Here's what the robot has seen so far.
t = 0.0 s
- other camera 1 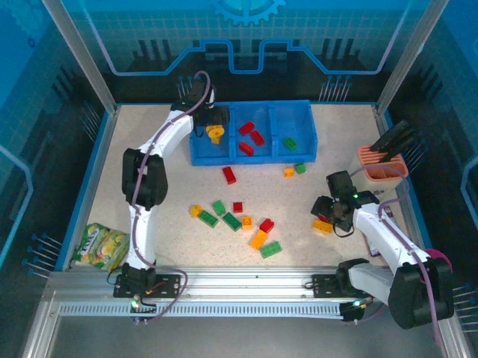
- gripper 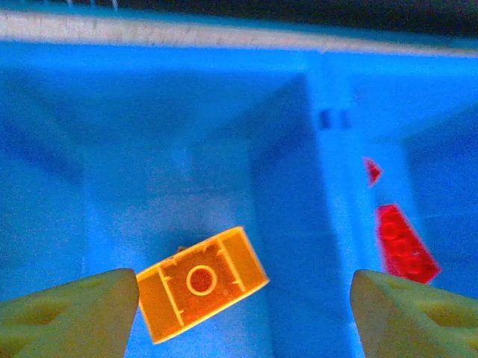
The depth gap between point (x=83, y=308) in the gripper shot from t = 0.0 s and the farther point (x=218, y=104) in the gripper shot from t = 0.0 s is 9.6 cm.
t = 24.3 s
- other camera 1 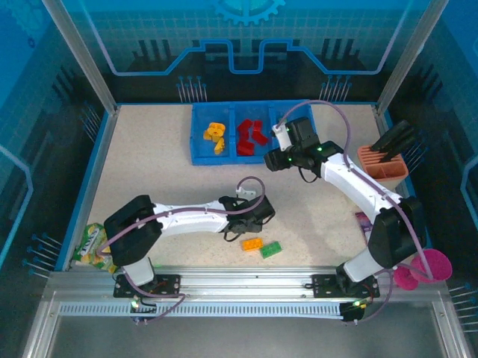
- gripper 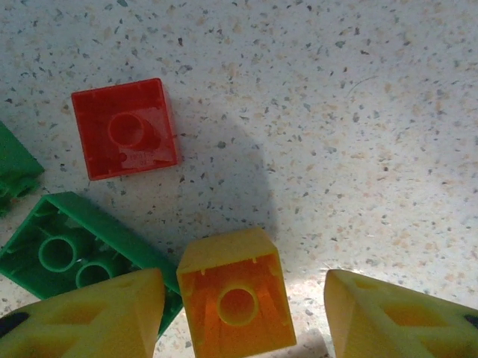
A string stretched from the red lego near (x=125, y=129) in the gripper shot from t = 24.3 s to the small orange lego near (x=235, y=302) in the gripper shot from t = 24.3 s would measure 7.4 cm.
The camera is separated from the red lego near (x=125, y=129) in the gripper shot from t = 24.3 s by 11.0 cm.
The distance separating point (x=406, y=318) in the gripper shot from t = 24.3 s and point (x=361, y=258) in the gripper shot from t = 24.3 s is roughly 6.6 cm.
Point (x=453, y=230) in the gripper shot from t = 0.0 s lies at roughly 23.2 cm from the camera.
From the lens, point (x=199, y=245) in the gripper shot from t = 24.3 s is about 11.5 cm away.
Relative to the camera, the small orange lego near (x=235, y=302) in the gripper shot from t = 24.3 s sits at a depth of 9.3 cm.
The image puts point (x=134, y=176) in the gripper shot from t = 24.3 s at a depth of 12.6 cm.
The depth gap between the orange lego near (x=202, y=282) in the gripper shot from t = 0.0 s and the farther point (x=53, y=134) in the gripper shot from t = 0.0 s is 2.1 cm.
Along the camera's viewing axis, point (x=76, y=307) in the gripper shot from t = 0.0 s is 6.6 cm out.
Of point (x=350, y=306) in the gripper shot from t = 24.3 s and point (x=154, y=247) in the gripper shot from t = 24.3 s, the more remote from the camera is point (x=154, y=247) in the gripper shot from t = 24.3 s.
